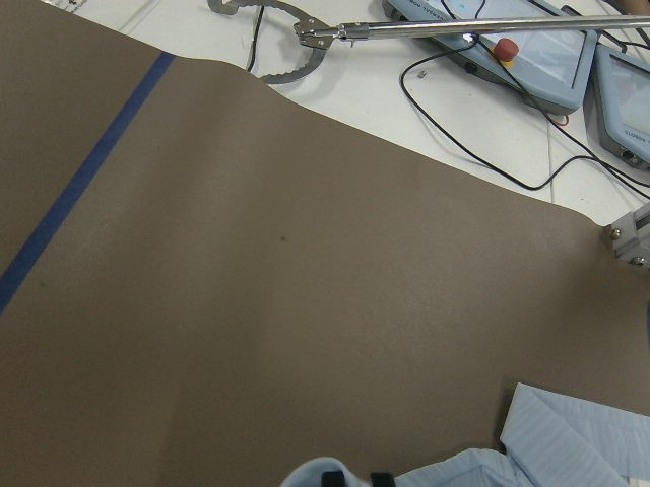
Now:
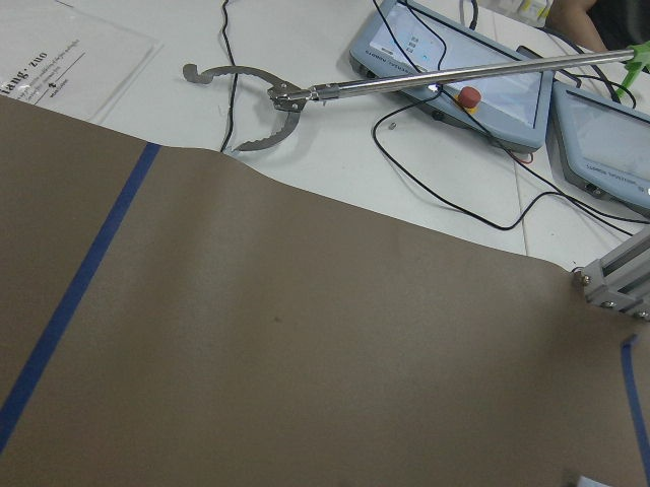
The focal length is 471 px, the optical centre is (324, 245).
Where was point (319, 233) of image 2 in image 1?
[335, 159]
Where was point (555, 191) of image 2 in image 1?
[588, 155]
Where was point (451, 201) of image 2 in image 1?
[477, 155]
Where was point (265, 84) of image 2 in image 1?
[292, 19]
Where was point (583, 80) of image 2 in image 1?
[629, 47]
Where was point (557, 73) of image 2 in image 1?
[601, 36]
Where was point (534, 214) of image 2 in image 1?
[564, 177]
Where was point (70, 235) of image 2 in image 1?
[74, 133]
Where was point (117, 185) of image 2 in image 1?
[127, 89]
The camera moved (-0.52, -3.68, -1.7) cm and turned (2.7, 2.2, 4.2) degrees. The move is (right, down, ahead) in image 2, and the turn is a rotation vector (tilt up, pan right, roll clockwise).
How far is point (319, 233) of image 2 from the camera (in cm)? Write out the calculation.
Same point in image 1: (335, 159)
Lens distortion: small
Without the rotation = (335, 159) rotated by (-2.7, -2.2, -4.2) degrees = (311, 182)
Shift in y = 182 - 233 = -51 px
Pixels from centre = 182 - 245 = -63 px
Depth = (focal length * move down - pixels from centre * move ahead) / shift = (471 * (-3.68) - (-63) * (-1.7)) / (-51) = (-1733.28 - 107.1) / (-51) = -1840.38 / (-51) = 36.1 cm
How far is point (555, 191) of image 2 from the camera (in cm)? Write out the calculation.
Same point in image 1: (588, 155)
Lens distortion: small
Without the rotation = (588, 155) rotated by (-2.7, -2.2, -4.2) degrees = (556, 162)
Shift in y = 162 - 191 = -29 px
Pixels from centre = 162 - 245 = -83 px
Depth = (focal length * move down - pixels from centre * move ahead) / shift = (471 * (-3.68) - (-83) * (-1.7)) / (-29) = (-1733.28 - 141.1) / (-29) = -1874.38 / (-29) = 64.6 cm
